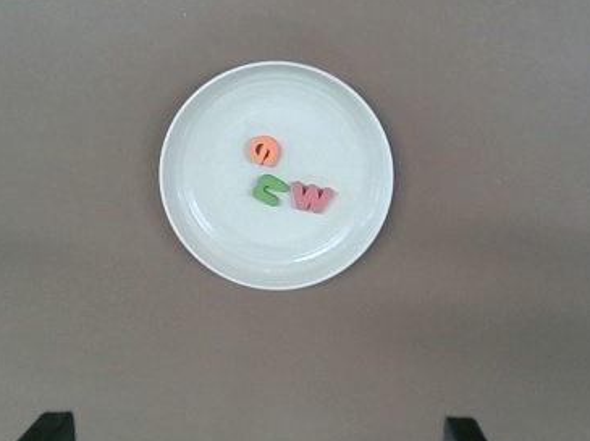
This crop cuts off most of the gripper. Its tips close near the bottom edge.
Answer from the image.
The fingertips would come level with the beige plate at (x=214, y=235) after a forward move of 39.9 centimeters.
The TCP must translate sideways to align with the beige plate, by 6.8 centimeters left.
